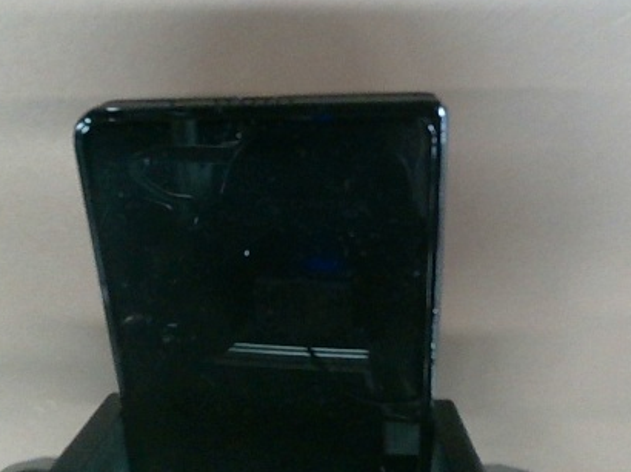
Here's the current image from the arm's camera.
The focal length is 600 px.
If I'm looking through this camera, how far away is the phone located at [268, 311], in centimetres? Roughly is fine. 12 cm
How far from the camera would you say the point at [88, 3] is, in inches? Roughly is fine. 6 in
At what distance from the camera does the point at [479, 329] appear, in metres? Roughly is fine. 0.17 m
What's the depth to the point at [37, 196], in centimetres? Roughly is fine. 16 cm
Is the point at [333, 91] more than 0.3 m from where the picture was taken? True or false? false
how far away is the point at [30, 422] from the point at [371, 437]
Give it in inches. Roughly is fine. 5 in
